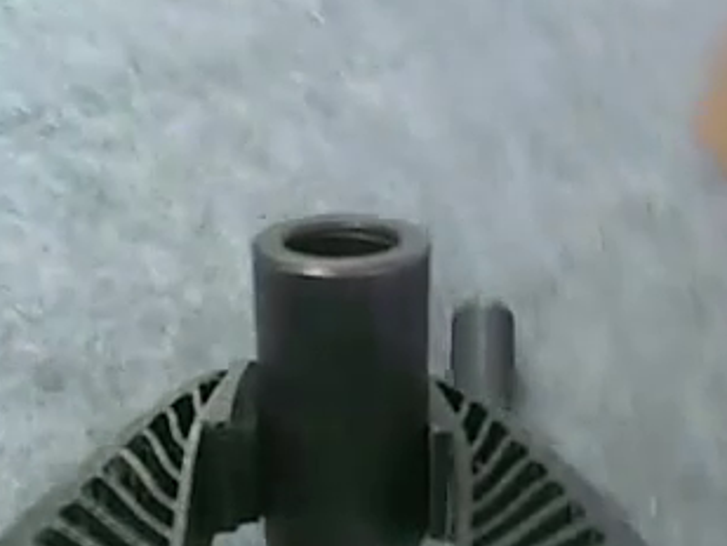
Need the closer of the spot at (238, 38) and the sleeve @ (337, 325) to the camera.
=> The sleeve @ (337, 325) is nearer.
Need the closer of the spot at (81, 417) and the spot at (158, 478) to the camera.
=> The spot at (158, 478) is nearer.
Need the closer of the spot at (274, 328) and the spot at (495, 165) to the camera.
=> The spot at (274, 328) is nearer.
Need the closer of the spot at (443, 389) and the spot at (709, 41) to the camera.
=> The spot at (443, 389) is nearer.
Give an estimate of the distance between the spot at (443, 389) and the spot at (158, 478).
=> ~3.8 cm
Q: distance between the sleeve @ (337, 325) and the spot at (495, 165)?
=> 24.1 cm or so.
